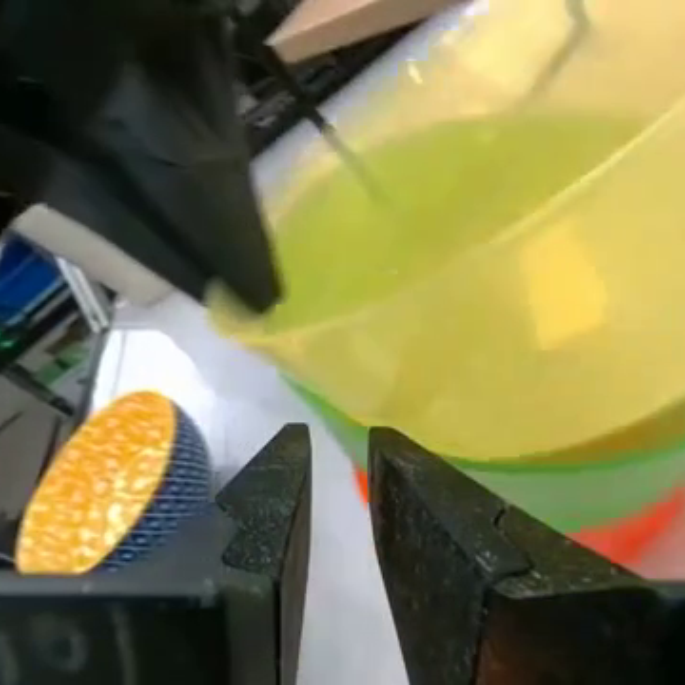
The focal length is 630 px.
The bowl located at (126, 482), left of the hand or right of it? Left
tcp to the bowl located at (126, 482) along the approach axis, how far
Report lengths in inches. About 9.4 inches
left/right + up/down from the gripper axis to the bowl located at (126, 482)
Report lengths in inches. Left: 4.5 inches, down: 6.2 inches
